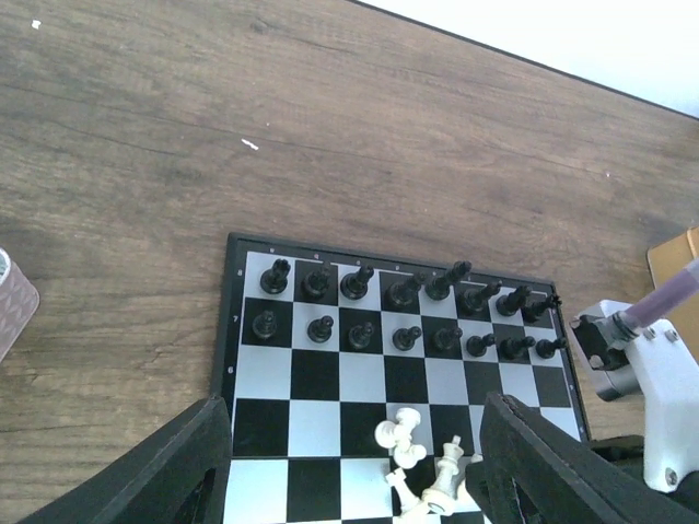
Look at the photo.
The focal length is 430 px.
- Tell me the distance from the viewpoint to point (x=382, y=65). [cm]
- 45.6 centimeters
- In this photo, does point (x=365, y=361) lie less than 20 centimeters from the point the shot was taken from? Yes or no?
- No
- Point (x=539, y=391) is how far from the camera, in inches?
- 12.7 inches
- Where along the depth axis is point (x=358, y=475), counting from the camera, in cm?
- 25.1 centimeters
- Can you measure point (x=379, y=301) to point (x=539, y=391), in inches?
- 5.6 inches
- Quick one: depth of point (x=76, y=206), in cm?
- 28.1 centimeters
